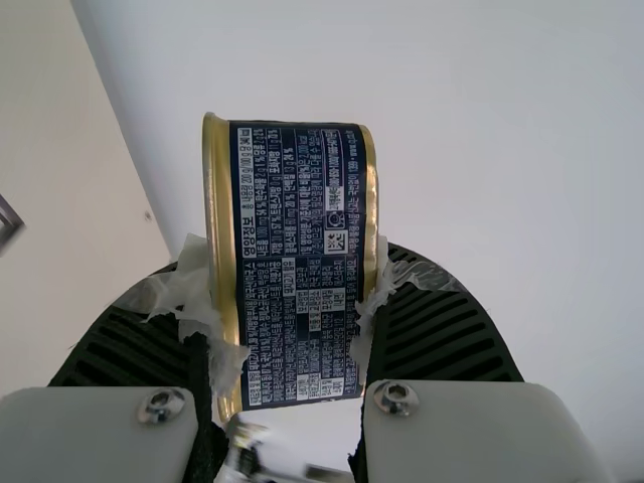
So how much further back is the spot at pixel 387,224 than the can seen at 302,262, then? Use a full sentence.
Taking the can seen at 302,262 as the reference, the spot at pixel 387,224 is farther away by 59.3 cm.

Compute the norm of the vector from the spot at pixel 387,224 to the can seen at 302,262. Use a full sentence.
The spot at pixel 387,224 and the can seen at 302,262 are 60.6 cm apart.

Which is the more distant of the spot at pixel 265,303 and the spot at pixel 67,344? Use a full sentence.
Between the spot at pixel 265,303 and the spot at pixel 67,344, the one lying at greater depth is the spot at pixel 67,344.

